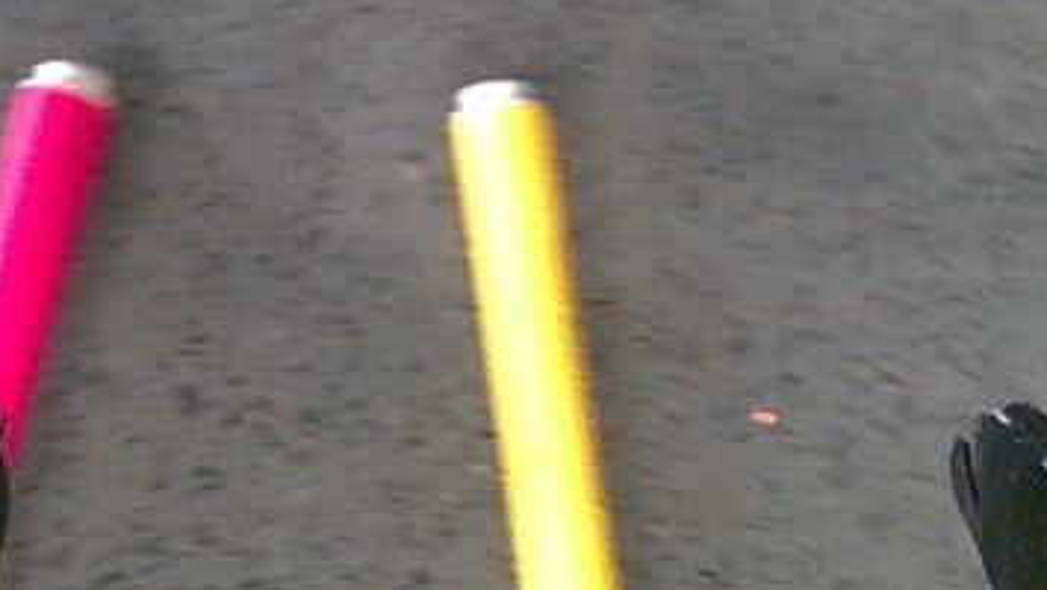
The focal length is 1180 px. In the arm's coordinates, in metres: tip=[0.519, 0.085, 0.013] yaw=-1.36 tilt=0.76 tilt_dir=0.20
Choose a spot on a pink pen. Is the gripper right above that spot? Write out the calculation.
Pink pen: pixel (57, 131)
Spot straight below the gripper: (405, 446)
Gap right in the picture ≈ -0.061 m
Gap up in the picture ≈ 0.052 m
Picture right, in the arm's axes = (cos(yaw), sin(yaw)) = (cos(-1.36), sin(-1.36)) = (0.209, -0.978)
Picture up, in the arm's axes = (-sin(yaw), cos(yaw)) = (0.978, 0.209)
Move = gap right × picture right + gap up × picture up = -0.061 × (0.209, -0.978) + 0.052 × (0.978, 0.209) = (0.038, 0.071) m
Goal = tip + move = (0.519, 0.085) + (0.038, 0.071) = (0.557, 0.156) m
Length of the move = √(0.038² + 0.071²) = 0.081 m
Lined up (within 0.02 m)? 0.081 ≥ 0.02, so no
